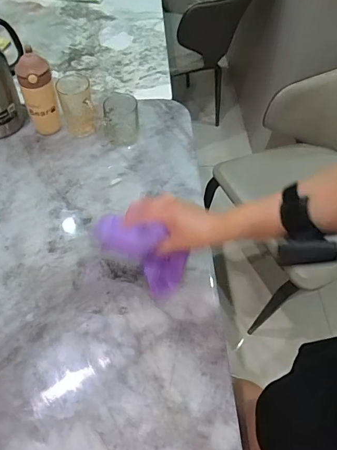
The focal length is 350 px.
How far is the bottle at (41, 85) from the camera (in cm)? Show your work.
Edges: (25, 47), (53, 134)
True span ≈ 21.1 cm
Span in the image = √((53 - 25)² + (134 - 47)²) = 91 px
Depth = focal length · true span / span in the image = 350 · 21.1 / 91 = 81.2 cm
